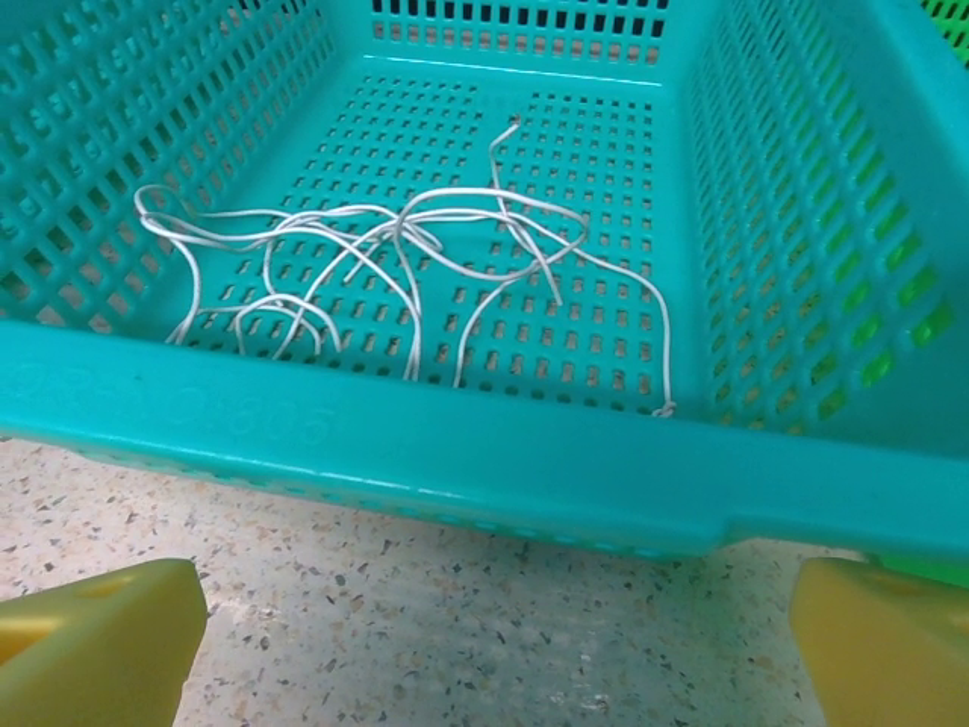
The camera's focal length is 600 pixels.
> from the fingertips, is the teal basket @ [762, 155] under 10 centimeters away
nope
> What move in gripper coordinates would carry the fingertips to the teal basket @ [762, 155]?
right: 9.5 centimeters, up: 4.8 centimeters, forward: 15.1 centimeters
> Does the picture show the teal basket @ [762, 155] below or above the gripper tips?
above
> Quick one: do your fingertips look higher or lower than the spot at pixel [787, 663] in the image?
higher
